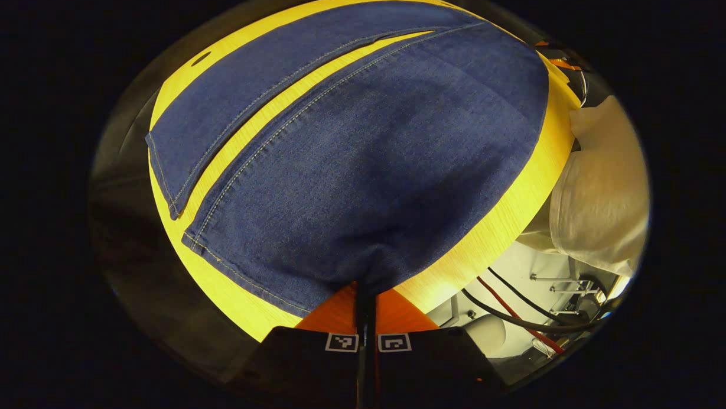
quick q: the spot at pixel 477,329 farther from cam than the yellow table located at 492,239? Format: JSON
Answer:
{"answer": true}
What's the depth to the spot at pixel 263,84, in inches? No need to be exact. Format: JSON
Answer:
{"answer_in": 5}
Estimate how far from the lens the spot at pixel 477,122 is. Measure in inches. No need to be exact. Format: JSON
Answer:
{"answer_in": 5}
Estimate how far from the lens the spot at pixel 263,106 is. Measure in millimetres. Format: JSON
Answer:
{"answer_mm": 130}
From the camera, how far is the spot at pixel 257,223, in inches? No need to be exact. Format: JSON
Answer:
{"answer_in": 5}
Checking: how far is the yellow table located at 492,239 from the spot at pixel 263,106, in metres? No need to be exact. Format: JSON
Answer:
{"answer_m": 0.24}
